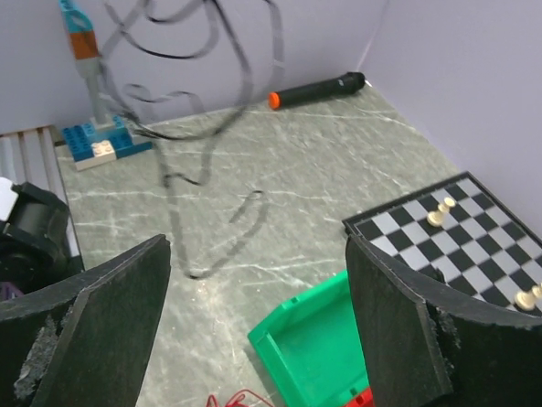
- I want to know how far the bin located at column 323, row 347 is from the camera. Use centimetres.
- About 47.1 cm
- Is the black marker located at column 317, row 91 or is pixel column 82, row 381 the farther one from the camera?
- The black marker located at column 317, row 91
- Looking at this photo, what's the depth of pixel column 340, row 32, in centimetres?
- About 78.8 cm
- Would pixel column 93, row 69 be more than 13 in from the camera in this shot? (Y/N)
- Y
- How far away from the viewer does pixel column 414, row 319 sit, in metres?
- About 0.079 m
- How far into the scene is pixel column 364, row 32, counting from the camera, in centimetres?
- About 82.4 cm
